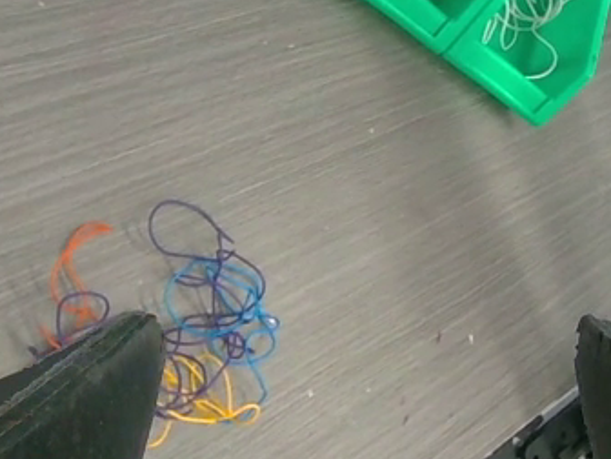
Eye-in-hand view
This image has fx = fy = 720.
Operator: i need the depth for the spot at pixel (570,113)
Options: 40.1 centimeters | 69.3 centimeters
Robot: 69.3 centimeters
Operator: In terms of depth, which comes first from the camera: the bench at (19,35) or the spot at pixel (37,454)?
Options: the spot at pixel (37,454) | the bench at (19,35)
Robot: the spot at pixel (37,454)
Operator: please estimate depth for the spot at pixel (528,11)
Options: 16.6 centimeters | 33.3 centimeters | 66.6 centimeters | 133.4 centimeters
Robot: 66.6 centimeters
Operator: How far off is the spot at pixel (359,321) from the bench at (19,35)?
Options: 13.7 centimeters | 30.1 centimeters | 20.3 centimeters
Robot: 30.1 centimeters
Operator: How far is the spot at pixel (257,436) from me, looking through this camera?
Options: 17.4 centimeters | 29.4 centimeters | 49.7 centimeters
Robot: 49.7 centimeters
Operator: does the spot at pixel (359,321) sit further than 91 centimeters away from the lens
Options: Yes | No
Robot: No
